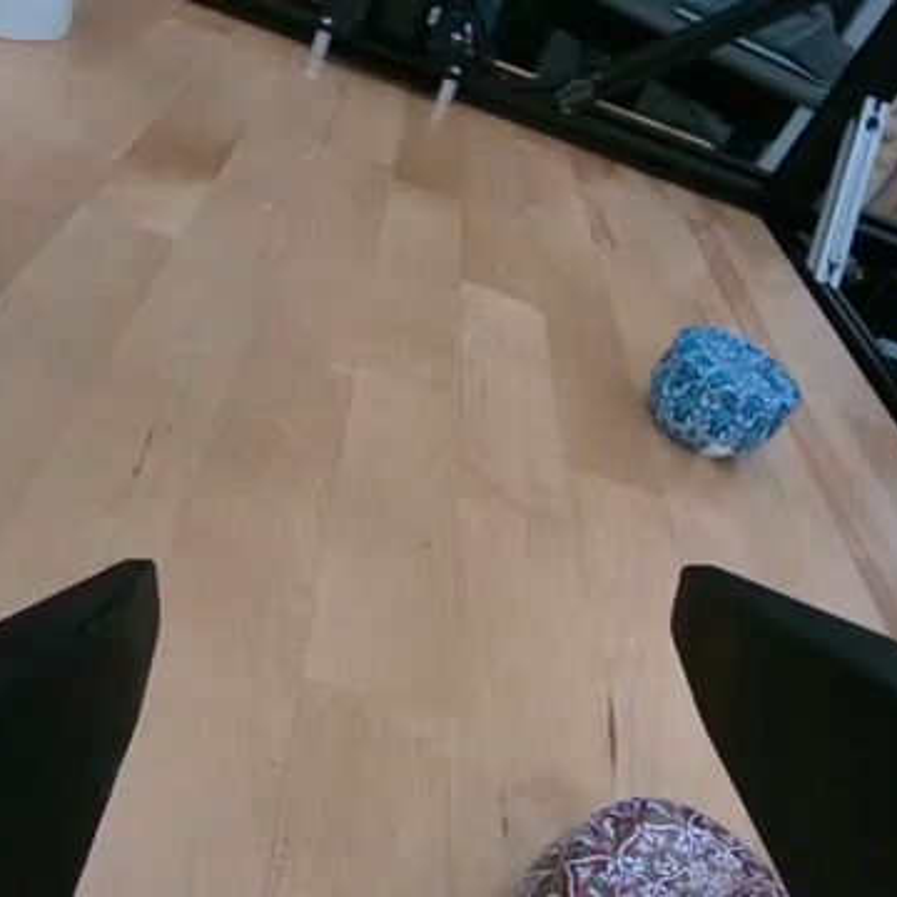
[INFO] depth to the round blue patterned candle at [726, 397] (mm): 364
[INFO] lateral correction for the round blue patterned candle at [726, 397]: right
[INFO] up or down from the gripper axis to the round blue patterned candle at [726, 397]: down
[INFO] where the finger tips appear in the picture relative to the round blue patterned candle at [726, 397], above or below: below
